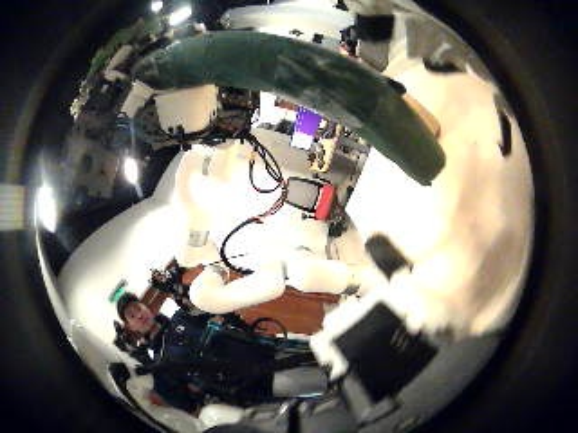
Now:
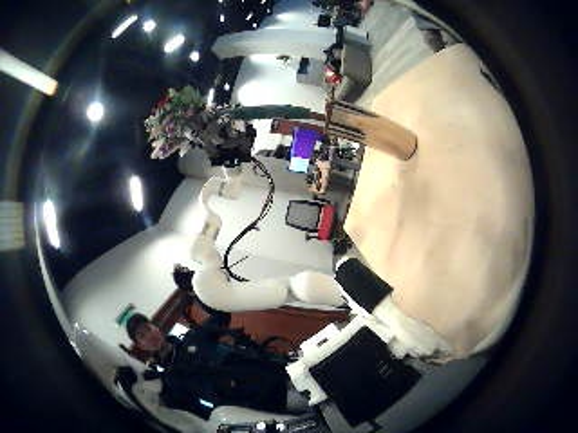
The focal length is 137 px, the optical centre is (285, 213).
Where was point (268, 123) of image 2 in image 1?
[271, 99]
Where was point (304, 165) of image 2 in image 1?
[307, 141]
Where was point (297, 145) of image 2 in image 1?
[301, 119]
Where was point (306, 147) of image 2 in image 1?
[311, 122]
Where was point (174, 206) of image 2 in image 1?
[168, 178]
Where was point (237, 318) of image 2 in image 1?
hidden
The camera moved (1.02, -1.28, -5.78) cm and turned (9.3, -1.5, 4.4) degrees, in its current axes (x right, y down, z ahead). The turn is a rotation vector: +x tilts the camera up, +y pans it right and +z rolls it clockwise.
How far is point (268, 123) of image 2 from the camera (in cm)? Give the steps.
Same point in image 1: (271, 99)
Lens distortion: too large to triangulate
Depth: about 323.2 cm
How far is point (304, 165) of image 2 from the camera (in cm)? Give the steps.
Same point in image 1: (307, 141)
Lens distortion: too large to triangulate
Depth: about 216.0 cm
